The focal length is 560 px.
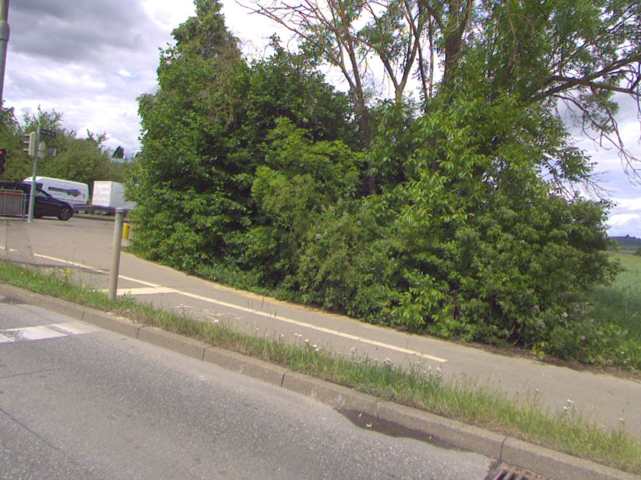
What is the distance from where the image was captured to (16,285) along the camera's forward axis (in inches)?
311

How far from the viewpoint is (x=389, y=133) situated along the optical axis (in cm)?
1396

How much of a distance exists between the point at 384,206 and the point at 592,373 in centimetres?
502

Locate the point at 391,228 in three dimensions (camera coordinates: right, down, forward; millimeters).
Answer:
(1493, -227, 11554)

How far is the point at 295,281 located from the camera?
1165 centimetres

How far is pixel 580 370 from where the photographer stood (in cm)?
903

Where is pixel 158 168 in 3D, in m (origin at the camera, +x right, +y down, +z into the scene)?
(-4.25, -1.82, 14.85)

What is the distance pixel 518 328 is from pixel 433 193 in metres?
2.95

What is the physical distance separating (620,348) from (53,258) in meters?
11.6

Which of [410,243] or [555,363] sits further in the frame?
[410,243]

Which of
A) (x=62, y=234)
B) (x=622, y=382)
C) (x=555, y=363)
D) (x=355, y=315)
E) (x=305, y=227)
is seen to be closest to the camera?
(x=622, y=382)

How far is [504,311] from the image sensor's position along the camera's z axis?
34.2 ft

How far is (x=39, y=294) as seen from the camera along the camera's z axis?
764 cm

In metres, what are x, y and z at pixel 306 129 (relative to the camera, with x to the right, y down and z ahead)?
(-0.35, -2.65, 13.93)

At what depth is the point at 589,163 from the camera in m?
11.2

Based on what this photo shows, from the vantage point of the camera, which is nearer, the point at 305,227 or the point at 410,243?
the point at 410,243

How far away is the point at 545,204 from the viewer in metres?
10.5

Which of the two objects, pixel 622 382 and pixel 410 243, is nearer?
pixel 622 382

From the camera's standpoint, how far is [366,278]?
10.7 meters

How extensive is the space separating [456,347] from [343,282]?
2.71 metres

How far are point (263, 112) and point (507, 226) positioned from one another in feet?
20.9

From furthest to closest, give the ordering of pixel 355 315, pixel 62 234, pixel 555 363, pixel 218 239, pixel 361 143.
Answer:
pixel 62 234
pixel 361 143
pixel 218 239
pixel 355 315
pixel 555 363

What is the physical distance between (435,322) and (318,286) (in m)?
2.46
